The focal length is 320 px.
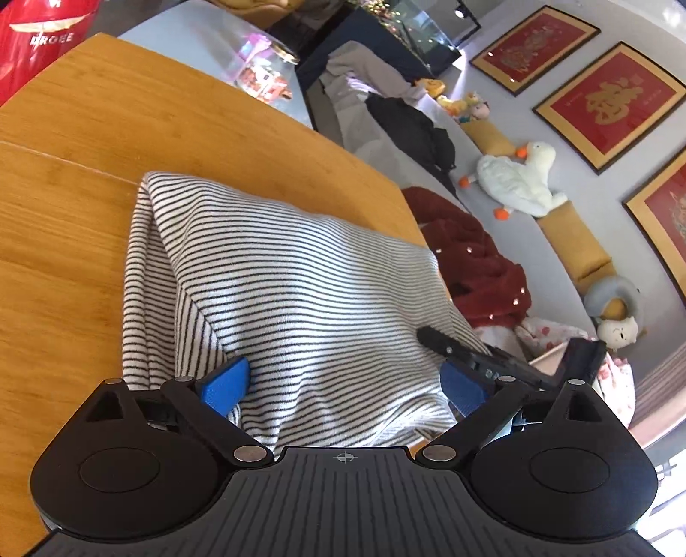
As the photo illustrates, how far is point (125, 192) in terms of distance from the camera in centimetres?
17.9

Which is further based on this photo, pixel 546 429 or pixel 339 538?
pixel 546 429

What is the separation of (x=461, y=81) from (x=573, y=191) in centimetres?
147.4

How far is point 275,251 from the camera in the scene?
6.79 inches

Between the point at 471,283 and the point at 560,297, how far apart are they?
2.491 ft

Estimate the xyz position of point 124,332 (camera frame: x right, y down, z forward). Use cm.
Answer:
(-10.2, 2.3, 12.4)

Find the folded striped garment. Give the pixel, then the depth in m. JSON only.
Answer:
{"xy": [301, 274], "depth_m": 0.175}

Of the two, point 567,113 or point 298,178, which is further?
point 567,113

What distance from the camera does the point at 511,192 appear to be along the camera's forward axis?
144.0 centimetres

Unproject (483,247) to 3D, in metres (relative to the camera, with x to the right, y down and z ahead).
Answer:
(0.485, -0.121, 1.031)

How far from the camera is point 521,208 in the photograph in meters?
1.434

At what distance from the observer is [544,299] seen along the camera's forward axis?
49.74 inches

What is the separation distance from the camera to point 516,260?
139.9 cm

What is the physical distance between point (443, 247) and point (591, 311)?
83.9 cm

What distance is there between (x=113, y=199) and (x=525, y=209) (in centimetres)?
169.9

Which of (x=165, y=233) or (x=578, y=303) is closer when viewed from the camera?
(x=165, y=233)

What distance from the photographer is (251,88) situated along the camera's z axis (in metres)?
0.657

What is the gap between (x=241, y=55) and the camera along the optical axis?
0.804 m
